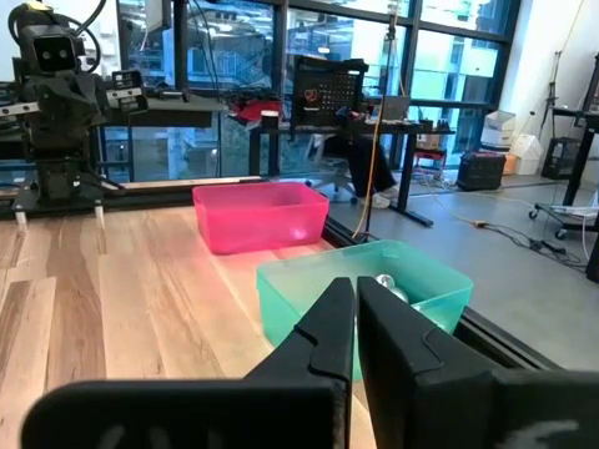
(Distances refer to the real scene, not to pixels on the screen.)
The point at 267,34 and the point at 338,176 are one hundred forty-four centimetres apart.
In camera coordinates, the point at 246,341 has a depth of thirty-nine centimetres.
When the point at 438,382 and the point at 61,200 are compared by distance to the camera, the closer is the point at 438,382.
